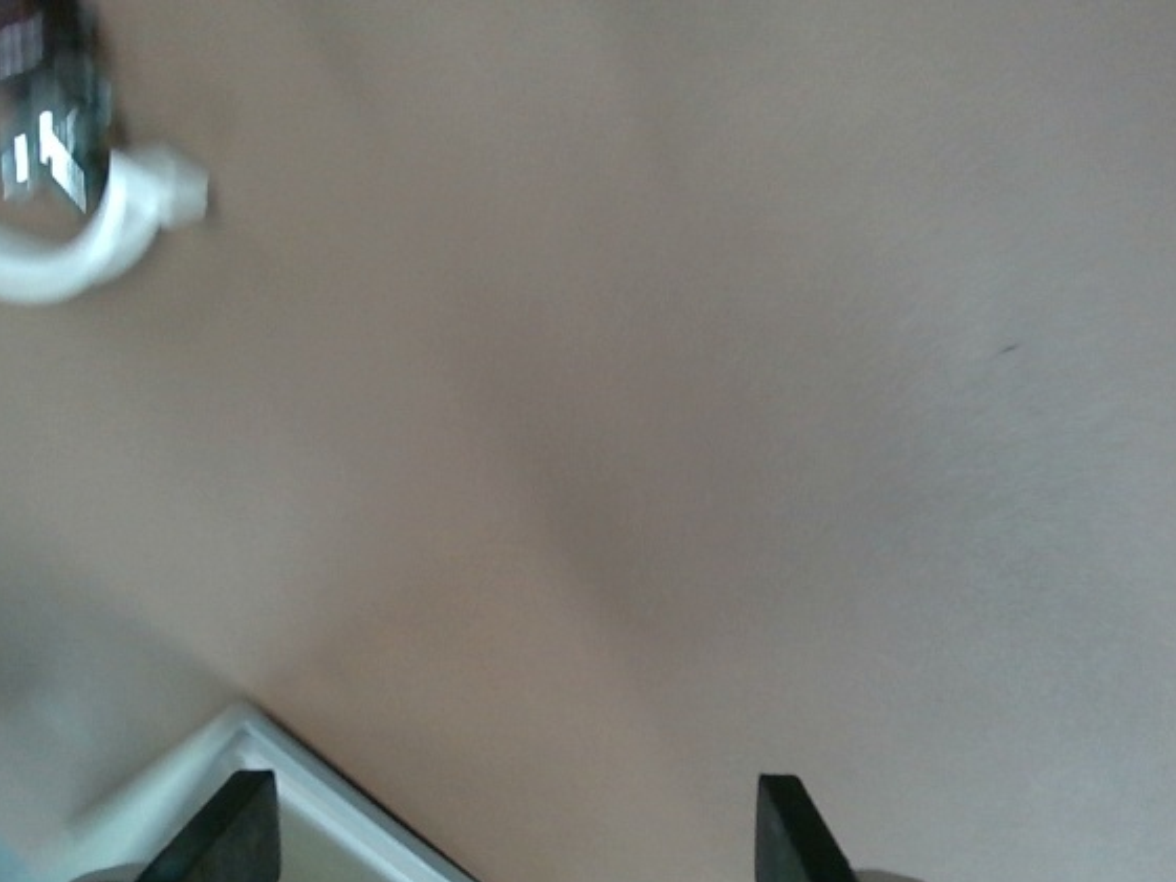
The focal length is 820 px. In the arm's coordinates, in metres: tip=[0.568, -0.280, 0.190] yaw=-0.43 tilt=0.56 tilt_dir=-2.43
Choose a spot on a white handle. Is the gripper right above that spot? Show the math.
White handle: at (154, 189)
Going straight down, the gripper lands at: (661, 404)
Error right in the picture ≈ -0.196 m
Error up in the picture ≈ 0.076 m
Picture right, in the arm's axes = (cos(yaw), sin(yaw)) = (cos(-0.43), sin(-0.43)) = (0.909, -0.417)
Picture up, in the arm's axes = (-sin(yaw), cos(yaw)) = (0.417, 0.909)
Move = error right × picture right + error up × picture up = -0.196 × (0.909, -0.417) + 0.076 × (0.417, 0.909) = (-0.146, 0.151) m
Goal = tip + move = (0.568, -0.280) + (-0.146, 0.151) = (0.422, -0.129) m
Length of the move = √((-0.146)² + 0.151²) = 0.210 m
Lined up (within 0.02 m)? 0.210 ≥ 0.02, so no
